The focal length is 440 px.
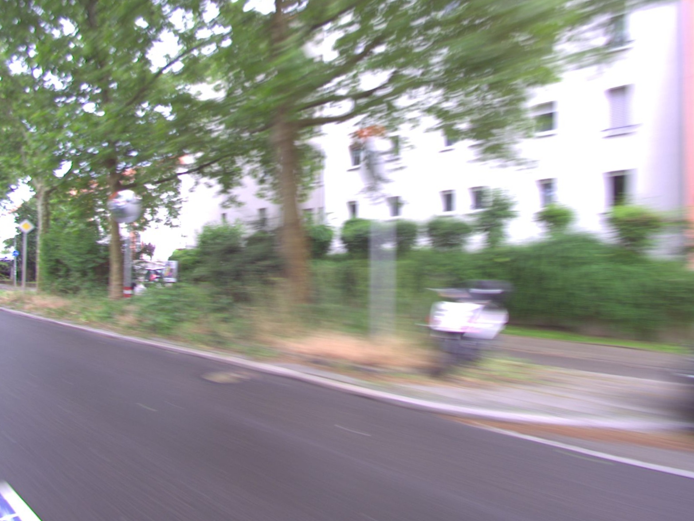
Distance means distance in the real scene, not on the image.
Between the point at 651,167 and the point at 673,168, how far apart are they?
56 centimetres

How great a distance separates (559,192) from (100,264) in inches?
627

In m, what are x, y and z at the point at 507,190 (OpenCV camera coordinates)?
(5.91, -2.51, 16.71)

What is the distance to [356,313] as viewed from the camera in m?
6.72

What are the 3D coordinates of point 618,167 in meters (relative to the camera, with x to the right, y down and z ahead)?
(8.64, -2.88, 14.61)

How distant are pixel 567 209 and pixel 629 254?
9.34 ft

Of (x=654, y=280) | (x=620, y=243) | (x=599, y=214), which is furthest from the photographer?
(x=599, y=214)

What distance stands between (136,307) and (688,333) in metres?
12.2

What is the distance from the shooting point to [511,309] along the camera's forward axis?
39.6 feet

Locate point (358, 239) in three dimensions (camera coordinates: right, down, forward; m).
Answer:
(0.40, -0.72, 15.54)

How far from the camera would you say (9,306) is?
49.3 feet

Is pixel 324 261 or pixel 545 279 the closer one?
pixel 324 261

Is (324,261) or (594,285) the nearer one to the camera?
(324,261)

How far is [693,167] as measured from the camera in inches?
471

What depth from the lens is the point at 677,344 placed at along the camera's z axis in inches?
374

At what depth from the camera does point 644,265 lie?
33.6 feet

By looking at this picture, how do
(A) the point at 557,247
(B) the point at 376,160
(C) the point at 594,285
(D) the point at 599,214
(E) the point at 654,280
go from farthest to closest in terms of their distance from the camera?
(D) the point at 599,214 > (A) the point at 557,247 > (C) the point at 594,285 > (E) the point at 654,280 > (B) the point at 376,160

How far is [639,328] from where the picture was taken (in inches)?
394

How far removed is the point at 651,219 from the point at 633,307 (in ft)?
6.22

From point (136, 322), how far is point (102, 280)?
19.2 feet

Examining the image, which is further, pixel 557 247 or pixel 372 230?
pixel 372 230

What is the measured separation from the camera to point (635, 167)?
47.1ft

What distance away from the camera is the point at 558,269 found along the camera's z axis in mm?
11000
